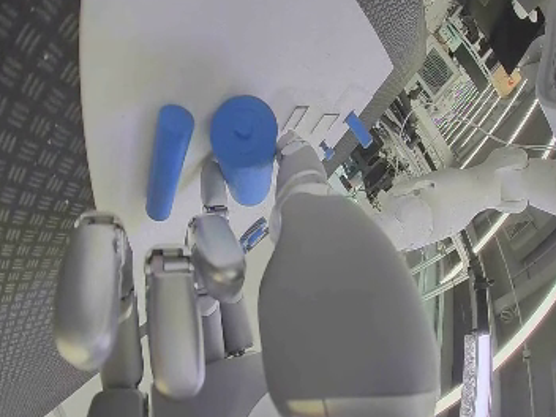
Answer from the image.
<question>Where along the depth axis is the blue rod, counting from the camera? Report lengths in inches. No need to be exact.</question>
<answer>3</answer>
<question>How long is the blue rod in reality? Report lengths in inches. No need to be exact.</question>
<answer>2</answer>
